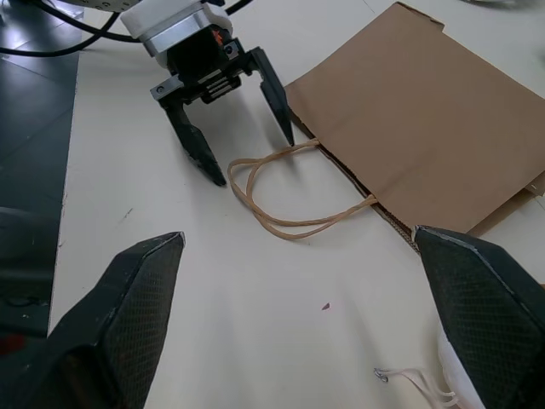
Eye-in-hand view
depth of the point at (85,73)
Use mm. Looks like 315 mm.
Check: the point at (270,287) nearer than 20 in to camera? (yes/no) Yes.
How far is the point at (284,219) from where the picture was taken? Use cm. Approximately 25.3 cm.
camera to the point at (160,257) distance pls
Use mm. It's about 83 mm away.
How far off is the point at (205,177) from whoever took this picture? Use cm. Roughly 26.5 cm from the viewpoint.
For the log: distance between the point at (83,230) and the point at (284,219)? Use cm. Roughly 14.3 cm.
